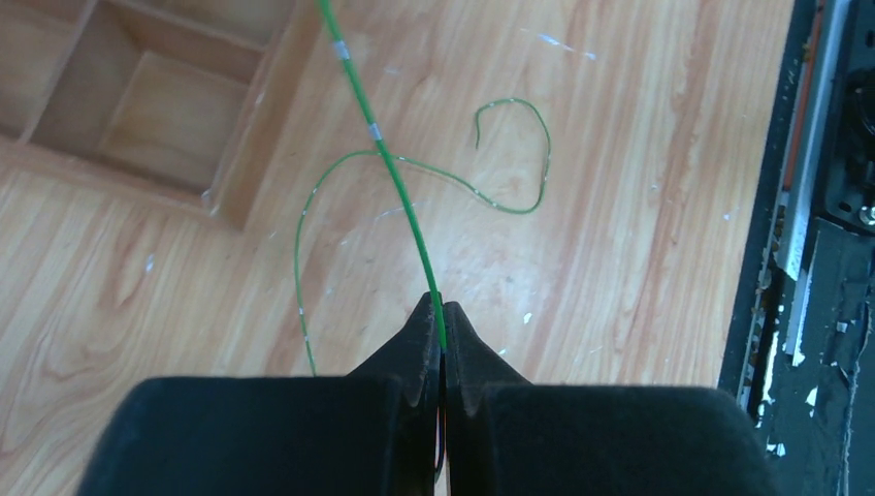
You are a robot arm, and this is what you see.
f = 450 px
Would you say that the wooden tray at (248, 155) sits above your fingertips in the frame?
Yes.
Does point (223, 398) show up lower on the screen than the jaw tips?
Yes.
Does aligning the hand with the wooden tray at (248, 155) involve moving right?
No.
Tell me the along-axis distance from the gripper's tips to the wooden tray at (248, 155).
Roughly 10.0 centimeters.
